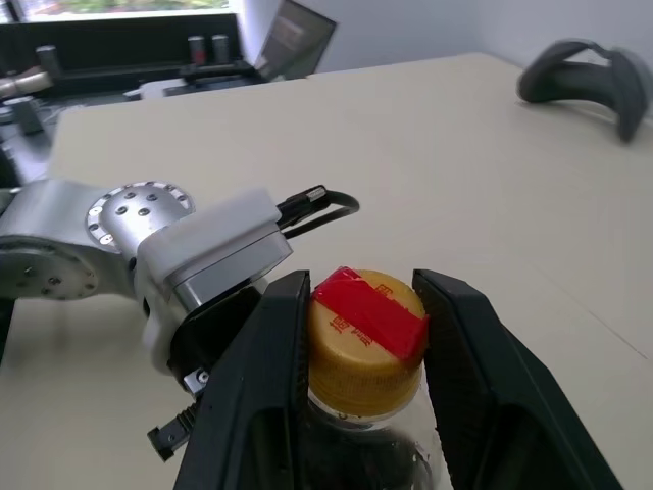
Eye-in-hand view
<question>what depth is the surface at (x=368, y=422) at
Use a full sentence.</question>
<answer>In this image, the depth of the surface at (x=368, y=422) is roughly 8.9 cm.</answer>
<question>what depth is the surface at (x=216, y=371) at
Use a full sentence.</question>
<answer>In this image, the depth of the surface at (x=216, y=371) is roughly 6.5 cm.</answer>
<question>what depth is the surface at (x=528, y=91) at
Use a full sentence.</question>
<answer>In this image, the depth of the surface at (x=528, y=91) is roughly 55.4 cm.</answer>
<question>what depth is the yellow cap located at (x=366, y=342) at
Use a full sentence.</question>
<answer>In this image, the depth of the yellow cap located at (x=366, y=342) is roughly 8.1 cm.</answer>
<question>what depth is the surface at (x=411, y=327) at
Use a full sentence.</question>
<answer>In this image, the depth of the surface at (x=411, y=327) is roughly 8.4 cm.</answer>
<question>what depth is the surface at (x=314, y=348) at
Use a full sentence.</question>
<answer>In this image, the depth of the surface at (x=314, y=348) is roughly 8.2 cm.</answer>
